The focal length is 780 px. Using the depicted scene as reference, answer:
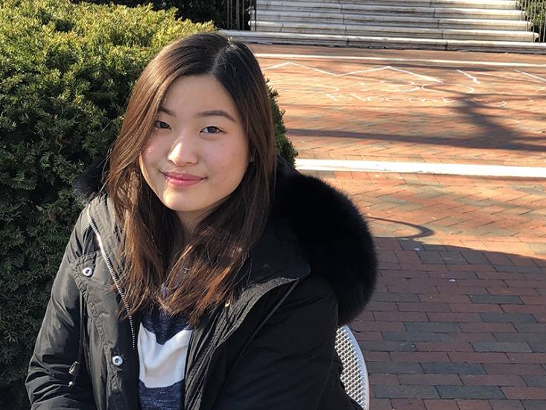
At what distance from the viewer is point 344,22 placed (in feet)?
51.2

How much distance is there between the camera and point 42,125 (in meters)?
2.75

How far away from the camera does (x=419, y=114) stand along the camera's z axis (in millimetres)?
9179

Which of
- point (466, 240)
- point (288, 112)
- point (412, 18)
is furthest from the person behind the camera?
point (412, 18)

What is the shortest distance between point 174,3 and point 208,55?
14327 millimetres

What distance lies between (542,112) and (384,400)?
6919 millimetres

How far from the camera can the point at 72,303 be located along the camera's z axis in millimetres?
2018

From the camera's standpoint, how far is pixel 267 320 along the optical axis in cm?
182

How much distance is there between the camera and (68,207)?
284 centimetres

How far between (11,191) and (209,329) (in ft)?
4.21

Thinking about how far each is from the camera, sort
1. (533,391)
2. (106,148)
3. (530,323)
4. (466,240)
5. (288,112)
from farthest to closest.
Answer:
1. (288,112)
2. (466,240)
3. (530,323)
4. (533,391)
5. (106,148)

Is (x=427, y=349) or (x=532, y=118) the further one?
(x=532, y=118)

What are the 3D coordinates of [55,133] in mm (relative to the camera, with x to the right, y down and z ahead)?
(-773, -253, 2771)

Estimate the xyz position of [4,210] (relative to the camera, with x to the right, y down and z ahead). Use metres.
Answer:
(-0.94, 0.02, 2.74)

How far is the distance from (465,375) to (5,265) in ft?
7.15

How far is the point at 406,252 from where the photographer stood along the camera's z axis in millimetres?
5191

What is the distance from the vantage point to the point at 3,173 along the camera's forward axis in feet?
8.98

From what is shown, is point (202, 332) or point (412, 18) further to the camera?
point (412, 18)

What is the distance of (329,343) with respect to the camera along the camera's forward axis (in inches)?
73.8

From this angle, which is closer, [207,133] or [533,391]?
[207,133]

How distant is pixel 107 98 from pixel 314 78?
8328 mm

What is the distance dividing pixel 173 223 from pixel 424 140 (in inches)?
242

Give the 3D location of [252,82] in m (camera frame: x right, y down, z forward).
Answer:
(-0.05, -0.30, 1.87)
